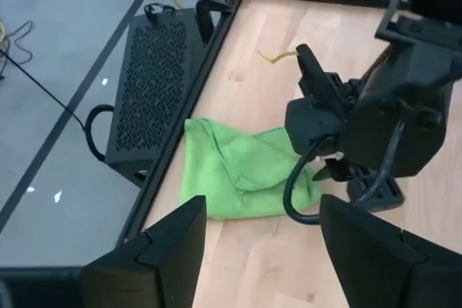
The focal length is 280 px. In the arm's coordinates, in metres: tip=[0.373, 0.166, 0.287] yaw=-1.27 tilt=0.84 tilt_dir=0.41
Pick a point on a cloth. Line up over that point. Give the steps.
Cloth: pixel (239, 164)
Going straight down, the gripper lands at: (274, 278)
Error right in the image ≈ -0.040 m
Error up in the image ≈ 0.148 m
Image right, in the arm's axes = (cos(yaw), sin(yaw)) = (cos(-1.27), sin(-1.27)) = (0.296, -0.955)
Image up, in the arm's axes = (-sin(yaw), cos(yaw)) = (0.955, 0.296)
Move = error right × image right + error up × image up = -0.040 × (0.296, -0.955) + 0.148 × (0.955, 0.296) = (0.130, 0.082) m
Target = tip + move = (0.373, 0.166) + (0.130, 0.082) = (0.503, 0.248) m
Length of the move = √(0.130² + 0.082²) = 0.154 m
Lined up before the move (within 0.02 m)? 0.154 ≥ 0.02, so no
